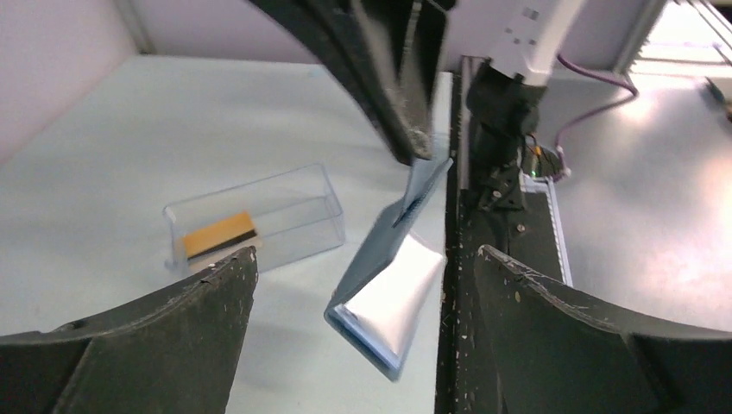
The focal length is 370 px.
i need the depth for the spot at (572, 153)
A: 564 millimeters
B: 865 millimeters
Answer: A
Do you think the spot at (639, 125) or the spot at (249, 341) is closer to the camera?
A: the spot at (249, 341)
B: the spot at (639, 125)
Answer: A
From this vantage point, how far off is the spot at (496, 100)?
A: 445 millimeters
B: 205 millimeters
Answer: A
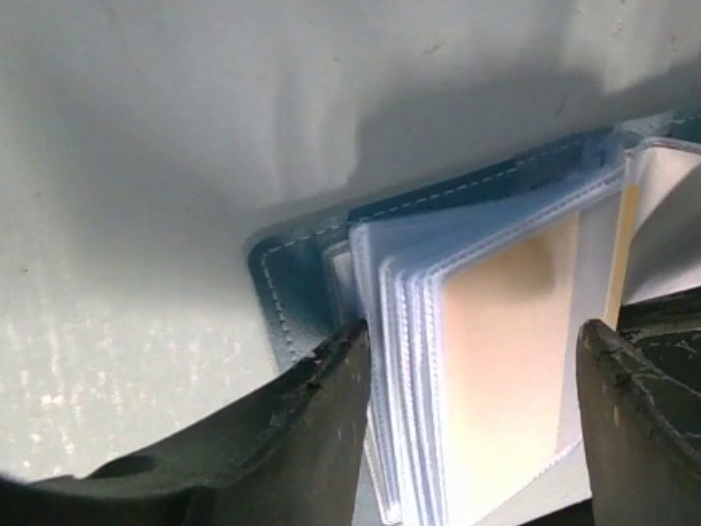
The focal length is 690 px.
i need the depth for the spot at (167, 217)
A: 492 millimeters
B: 249 millimeters
C: 126 millimeters
Answer: C
Do you think the spot at (28, 316) or the spot at (77, 449) is closer to the camera?
A: the spot at (77, 449)
B: the spot at (28, 316)
Answer: B
From this vantage point, how far off is the spot at (628, 454)?
A: 90 millimeters
B: 173 millimeters
Answer: A
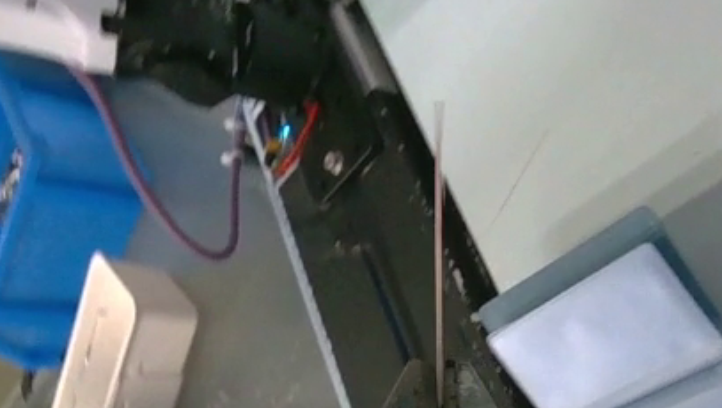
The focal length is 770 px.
i need the depth for the spot at (554, 345)
A: 342 millimeters
B: 244 millimeters
C: 479 millimeters
D: 672 millimeters
Answer: A
Do you think the spot at (682, 302) or the spot at (306, 311) is closer to the camera?
A: the spot at (306, 311)
B: the spot at (682, 302)
Answer: B
From this vantage point, how far off is the spot at (252, 266)?
A: 305 millimeters
B: 2296 millimeters
C: 598 millimeters
D: 1172 millimeters
Answer: C
